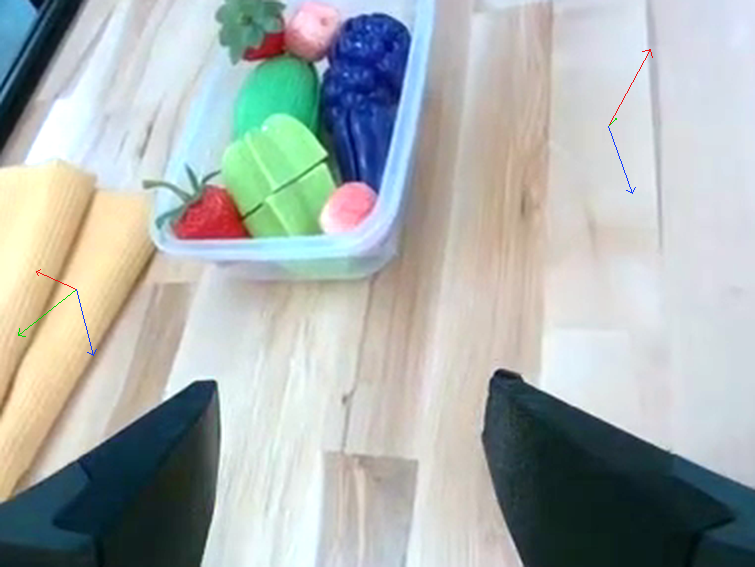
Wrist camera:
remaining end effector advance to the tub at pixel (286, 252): 15.9 centimetres
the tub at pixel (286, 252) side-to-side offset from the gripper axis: 1.1 centimetres to the left
